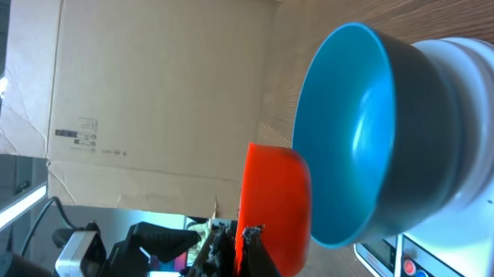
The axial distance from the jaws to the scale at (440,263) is 3.3 in.
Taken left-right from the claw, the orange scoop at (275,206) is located 0.5 in to the right.
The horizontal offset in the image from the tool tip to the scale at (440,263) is 5.5 in to the right.
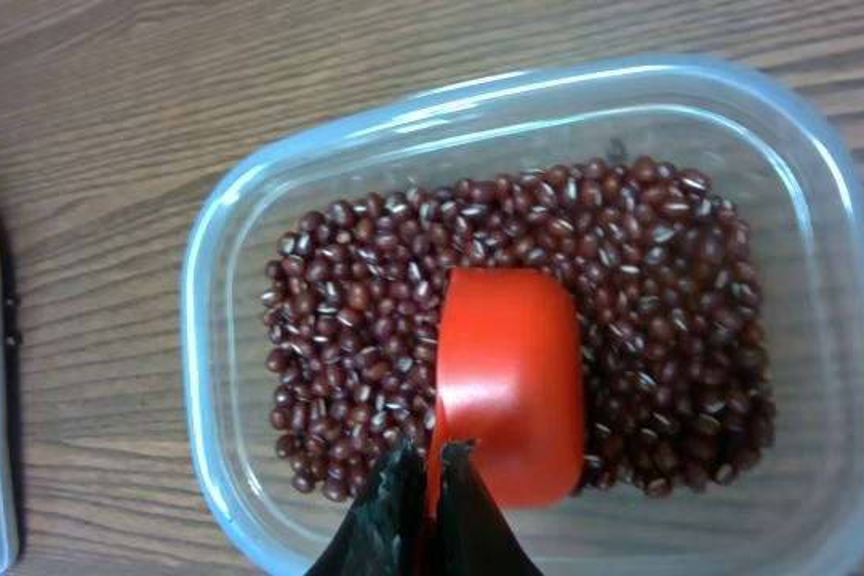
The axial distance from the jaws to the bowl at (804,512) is 1.6 in.
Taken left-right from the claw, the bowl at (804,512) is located 4.3 in to the right.
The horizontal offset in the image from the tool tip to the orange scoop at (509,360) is 0.6 in to the right.
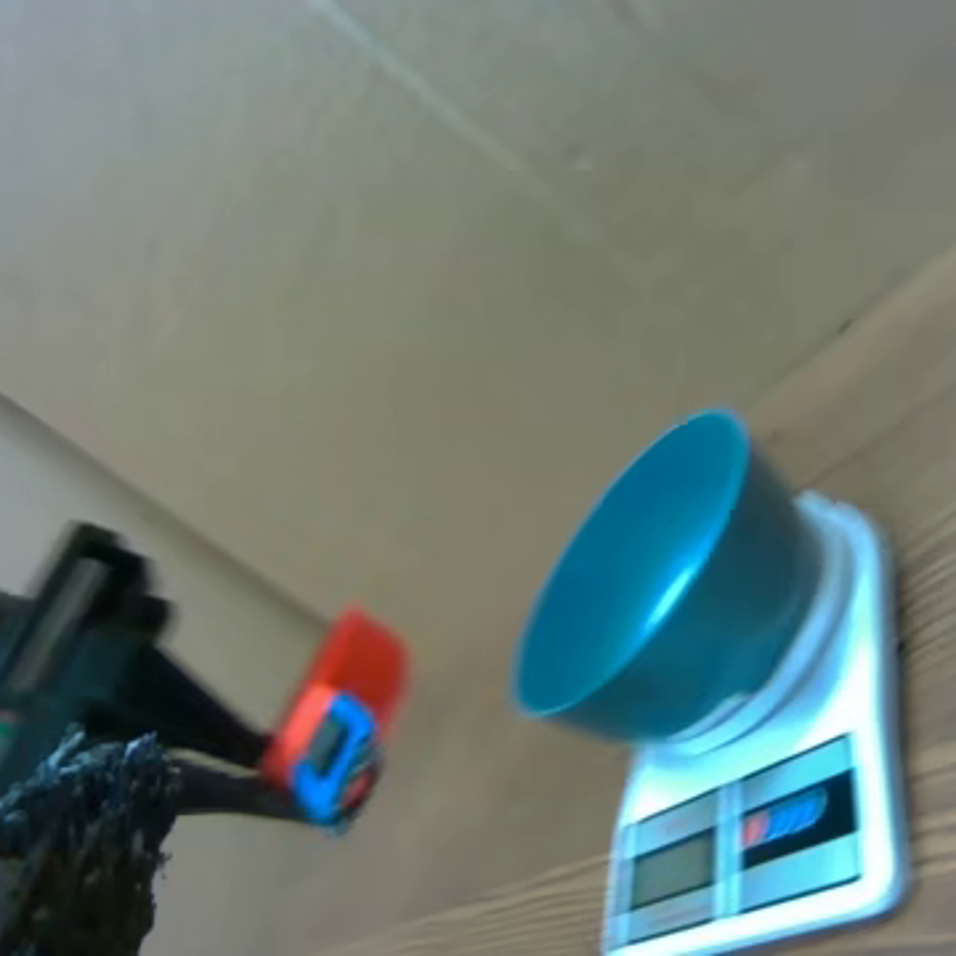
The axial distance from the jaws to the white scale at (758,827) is 7.2 in.
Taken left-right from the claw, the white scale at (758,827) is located 2.5 in to the right.
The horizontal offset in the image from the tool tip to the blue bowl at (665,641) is 1.0 in to the right.
